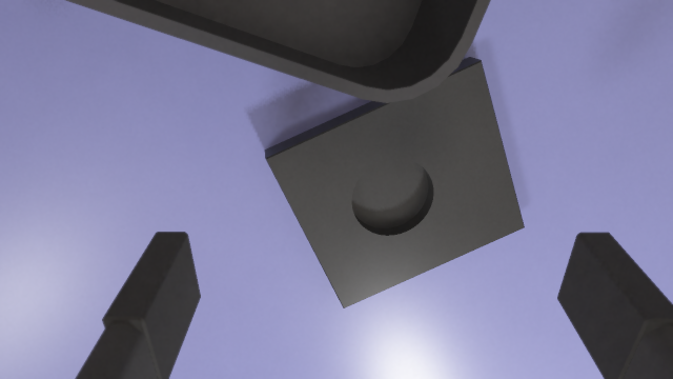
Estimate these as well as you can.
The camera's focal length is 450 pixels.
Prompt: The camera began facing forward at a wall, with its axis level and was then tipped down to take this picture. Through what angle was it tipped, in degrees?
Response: 65 deg

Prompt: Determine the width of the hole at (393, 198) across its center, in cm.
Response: 3 centimetres

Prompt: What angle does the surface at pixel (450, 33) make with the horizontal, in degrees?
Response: 90 deg

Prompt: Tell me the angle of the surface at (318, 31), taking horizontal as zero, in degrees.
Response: 0 deg

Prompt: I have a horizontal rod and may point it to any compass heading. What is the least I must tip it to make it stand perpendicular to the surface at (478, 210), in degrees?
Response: 90 deg

